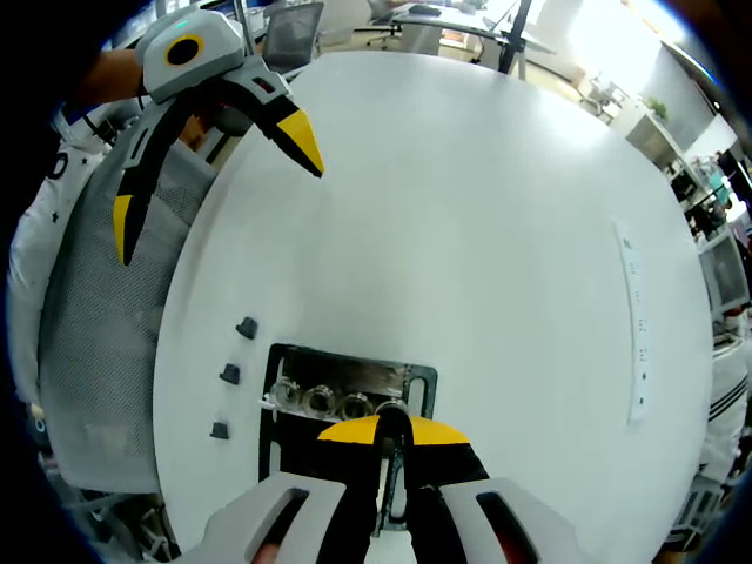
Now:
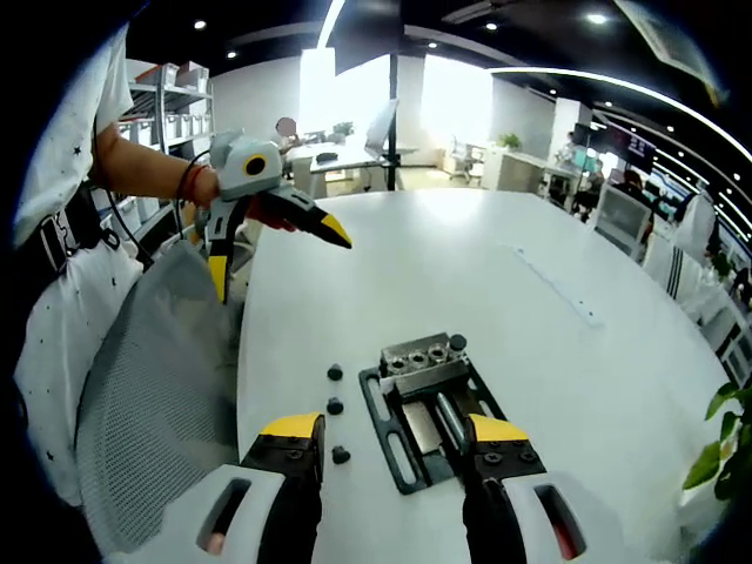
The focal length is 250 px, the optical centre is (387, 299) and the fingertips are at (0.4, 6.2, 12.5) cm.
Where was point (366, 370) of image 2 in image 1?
[282, 345]
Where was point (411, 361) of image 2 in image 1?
[307, 400]
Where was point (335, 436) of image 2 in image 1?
[224, 409]
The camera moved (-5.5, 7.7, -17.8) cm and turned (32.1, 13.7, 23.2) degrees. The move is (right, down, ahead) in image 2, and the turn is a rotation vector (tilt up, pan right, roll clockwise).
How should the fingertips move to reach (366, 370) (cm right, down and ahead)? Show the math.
Same point in image 1: (282, 345)
Lens distortion: small
With the camera's turn undone = (282, 345) rotated by (-32.1, -13.7, -23.2) degrees = (218, 644)
Shift in y = 644 - 370 = 274 px
Pixels from centre = 644 - 299 = 345 px
Depth = (focal length * move down - pixels from centre * move ahead) / shift = (250 * 7.7 - 345 * (-17.8)) / 274 = (1925 - (-6141)) / 274 = 8066 / 274 = 29.4 cm
Right of the camera: about -2.7 cm
Down from the camera: about 8.7 cm
From the fingertips = (right, down, depth) - fingertips = (-2.7, 8.7, 29.4) - (0.4, 6.2, 12.5) = (-3.1, 2.5, 16.9) cm
Is that point where the fingertips would close? no
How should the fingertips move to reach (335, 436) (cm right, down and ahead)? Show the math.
Same point in image 1: (224, 409)
Lens distortion: too large to triangulate
Depth by eye: about 22.7 cm
Right of the camera: about -5.4 cm
Down from the camera: about 14.2 cm
From the fingertips = (right, down, depth) - fingertips = (-5.4, 14.2, 22.7) - (0.4, 6.2, 12.5) = (-5.8, 8.0, 10.2) cm
Is that point where the fingertips would close? no
